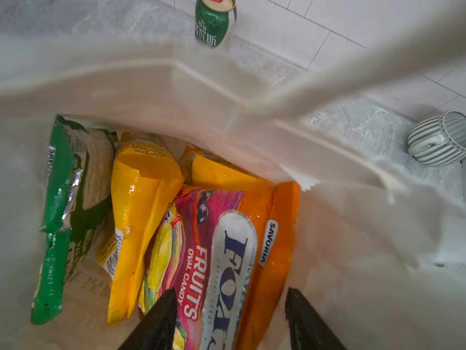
Q1. Listing the green packet at (66, 227) and the yellow packet at (146, 183) by position from left to right, someone accidentally reversed the order. Which ended up first, the yellow packet at (146, 183) or the green packet at (66, 227)?
A1. the yellow packet

Q2. From the camera's perspective, should a hand pushing the green packet at (66, 227) sideways away from the gripper start on its left or right side?
A2. right

